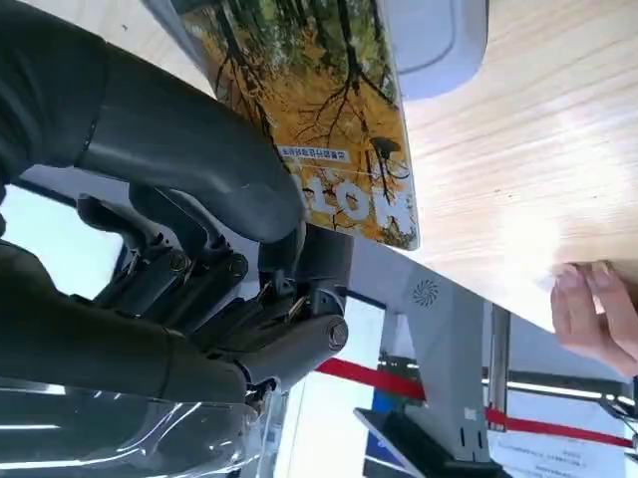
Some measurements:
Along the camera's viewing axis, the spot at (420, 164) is 22.2 cm out.
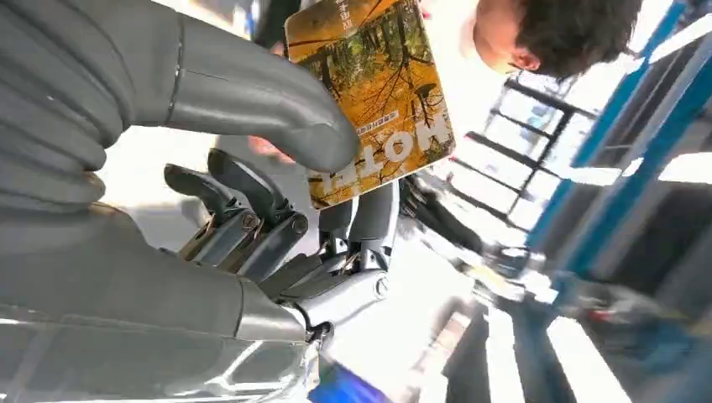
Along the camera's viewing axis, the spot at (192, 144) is 56.4 cm out.
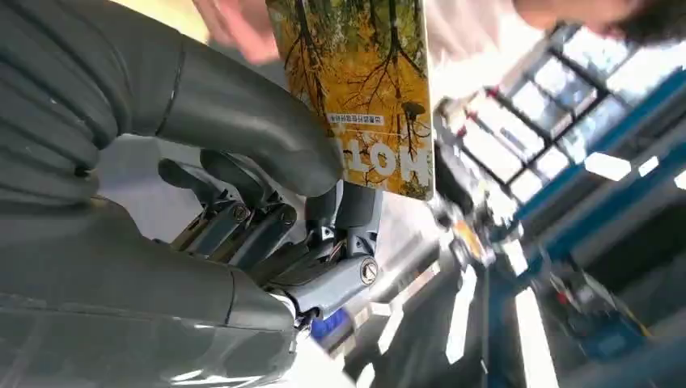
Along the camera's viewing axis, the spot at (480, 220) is 187.1 cm out.
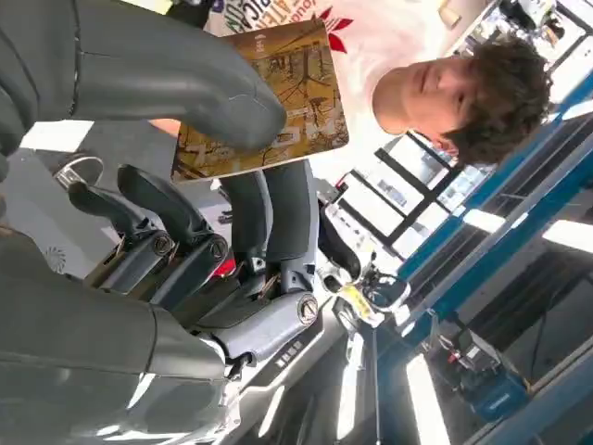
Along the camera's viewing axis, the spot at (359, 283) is 205.4 cm out.
